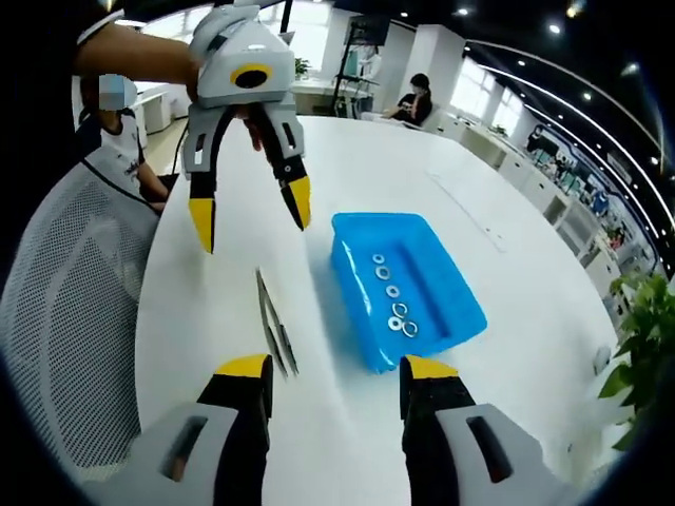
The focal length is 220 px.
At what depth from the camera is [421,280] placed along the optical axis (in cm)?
26.4

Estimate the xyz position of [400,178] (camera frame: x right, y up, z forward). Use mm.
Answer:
(132, 176, 456)

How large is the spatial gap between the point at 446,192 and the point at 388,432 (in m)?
0.489

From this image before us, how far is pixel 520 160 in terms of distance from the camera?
1723 mm

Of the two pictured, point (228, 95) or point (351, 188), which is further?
point (351, 188)

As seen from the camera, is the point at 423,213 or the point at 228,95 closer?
the point at 228,95

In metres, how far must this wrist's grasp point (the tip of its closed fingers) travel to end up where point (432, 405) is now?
0.072

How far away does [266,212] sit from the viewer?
30.3 centimetres

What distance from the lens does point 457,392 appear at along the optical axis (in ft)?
0.209

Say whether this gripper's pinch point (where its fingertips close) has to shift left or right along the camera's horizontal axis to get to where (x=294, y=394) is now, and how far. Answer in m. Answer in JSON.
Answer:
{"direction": "left", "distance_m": 0.042}

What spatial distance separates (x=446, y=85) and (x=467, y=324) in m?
4.749

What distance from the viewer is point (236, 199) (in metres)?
0.312

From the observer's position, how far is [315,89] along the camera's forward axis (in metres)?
1.787

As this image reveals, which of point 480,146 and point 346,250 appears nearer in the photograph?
point 346,250

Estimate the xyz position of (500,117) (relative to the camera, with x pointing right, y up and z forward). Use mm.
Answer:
(3878, 3413, 3510)

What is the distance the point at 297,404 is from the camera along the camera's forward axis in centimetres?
15.4

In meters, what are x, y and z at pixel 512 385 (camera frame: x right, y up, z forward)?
(0.215, -0.158, 0.181)

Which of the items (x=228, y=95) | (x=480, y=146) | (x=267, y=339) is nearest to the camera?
(x=228, y=95)

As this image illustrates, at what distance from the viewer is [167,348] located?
6.01 inches

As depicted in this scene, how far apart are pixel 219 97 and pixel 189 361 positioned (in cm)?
22.2

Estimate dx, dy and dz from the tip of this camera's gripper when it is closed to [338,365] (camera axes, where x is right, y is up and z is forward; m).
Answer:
(-0.006, -0.034, 0.059)

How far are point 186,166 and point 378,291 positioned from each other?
8.94 inches

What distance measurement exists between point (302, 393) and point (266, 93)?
0.246 m

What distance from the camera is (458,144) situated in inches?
37.68

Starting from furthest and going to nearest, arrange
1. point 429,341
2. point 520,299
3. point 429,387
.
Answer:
point 520,299, point 429,341, point 429,387

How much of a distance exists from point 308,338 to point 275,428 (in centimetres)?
9.0

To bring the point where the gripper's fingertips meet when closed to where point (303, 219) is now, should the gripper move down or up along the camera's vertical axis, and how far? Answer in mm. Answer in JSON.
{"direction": "up", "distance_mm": 97}
